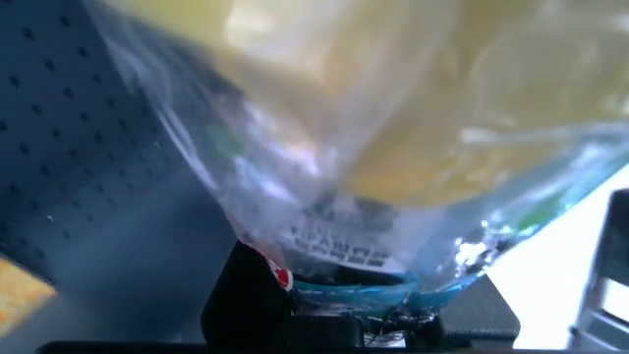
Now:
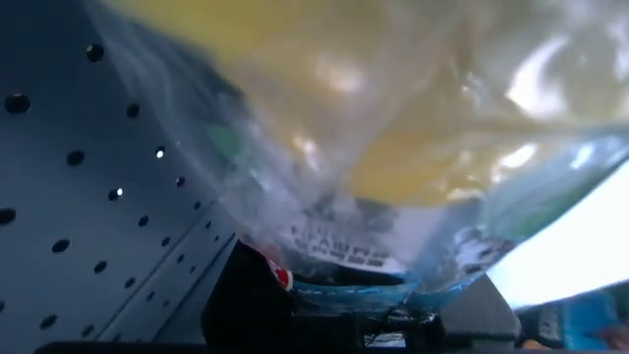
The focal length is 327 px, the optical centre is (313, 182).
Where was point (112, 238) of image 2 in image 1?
[129, 111]
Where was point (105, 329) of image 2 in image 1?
[117, 162]
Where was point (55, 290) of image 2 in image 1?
[104, 123]
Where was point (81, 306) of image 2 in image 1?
[110, 139]
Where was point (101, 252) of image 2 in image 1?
[123, 115]
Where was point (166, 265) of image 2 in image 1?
[151, 145]
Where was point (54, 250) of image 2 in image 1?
[107, 103]
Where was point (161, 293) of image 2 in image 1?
[146, 161]
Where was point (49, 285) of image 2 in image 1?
[102, 119]
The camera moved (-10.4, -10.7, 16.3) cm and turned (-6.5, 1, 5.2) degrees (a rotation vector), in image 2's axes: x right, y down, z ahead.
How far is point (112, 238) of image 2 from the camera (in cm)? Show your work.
Match in image 1: (129, 111)
Lens distortion: small
With the camera's turn undone = (129, 111) rotated by (6.5, -1, -5.2) degrees = (108, 88)
Parallax in y = 88 - 238 = -150 px
Pixels from centre = 88 - 182 = -94 px
Depth = (focal length * move down - pixels from centre * move ahead) / parallax = (327 * (-10.7) - (-94) * 16.3) / (-150) = (-3498.9 - (-1532.2)) / (-150) = -1966.7 / (-150) = 13.1 cm
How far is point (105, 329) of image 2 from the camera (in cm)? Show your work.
Match in image 1: (117, 162)
Lens distortion: small
With the camera's turn undone = (117, 162) rotated by (6.5, -1, -5.2) degrees = (104, 143)
Parallax in y = 143 - 329 = -186 px
Pixels from centre = 143 - 182 = -39 px
Depth = (focal length * move down - pixels from centre * move ahead) / parallax = (327 * (-10.7) - (-39) * 16.3) / (-186) = (-3498.9 - (-635.7)) / (-186) = -2863.2 / (-186) = 15.4 cm
